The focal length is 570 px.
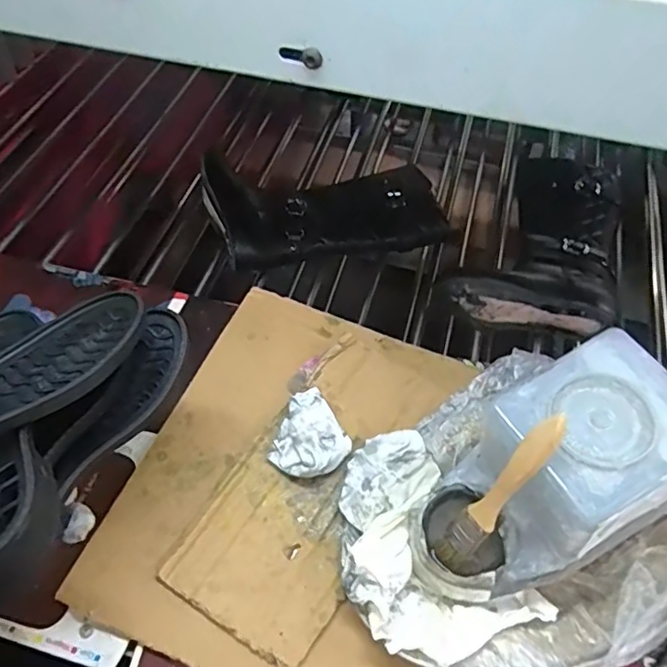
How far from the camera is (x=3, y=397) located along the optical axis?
1.066 ft

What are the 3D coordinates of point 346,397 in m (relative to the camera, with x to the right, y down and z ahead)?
(0.012, 0.057, 0.506)

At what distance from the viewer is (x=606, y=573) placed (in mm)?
421

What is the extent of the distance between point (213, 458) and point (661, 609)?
1.151 feet

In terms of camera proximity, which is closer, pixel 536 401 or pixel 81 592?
pixel 536 401

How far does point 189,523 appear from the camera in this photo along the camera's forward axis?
0.439 m

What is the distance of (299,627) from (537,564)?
172 millimetres

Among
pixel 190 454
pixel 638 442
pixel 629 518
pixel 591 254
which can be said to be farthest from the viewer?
pixel 591 254

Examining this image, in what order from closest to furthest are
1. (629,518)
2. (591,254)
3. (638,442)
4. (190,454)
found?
1. (638,442)
2. (629,518)
3. (190,454)
4. (591,254)

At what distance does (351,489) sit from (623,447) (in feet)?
0.644

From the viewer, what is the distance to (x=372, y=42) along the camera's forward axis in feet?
1.106

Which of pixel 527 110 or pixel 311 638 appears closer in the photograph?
pixel 527 110

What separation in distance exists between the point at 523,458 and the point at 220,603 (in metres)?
0.237

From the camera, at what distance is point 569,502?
333mm

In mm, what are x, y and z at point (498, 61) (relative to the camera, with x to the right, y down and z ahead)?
(94, -156, 324)

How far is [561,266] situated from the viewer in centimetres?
62.6

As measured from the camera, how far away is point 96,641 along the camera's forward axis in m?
0.404

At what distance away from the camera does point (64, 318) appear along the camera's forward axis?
1.225 ft

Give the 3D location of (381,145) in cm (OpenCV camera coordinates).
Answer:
(10.2, -39.7, 119.5)

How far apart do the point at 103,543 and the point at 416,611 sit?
0.781 ft

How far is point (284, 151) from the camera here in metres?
1.264

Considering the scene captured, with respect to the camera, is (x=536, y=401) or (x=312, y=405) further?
(x=312, y=405)

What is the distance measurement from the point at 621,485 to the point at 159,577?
320 millimetres
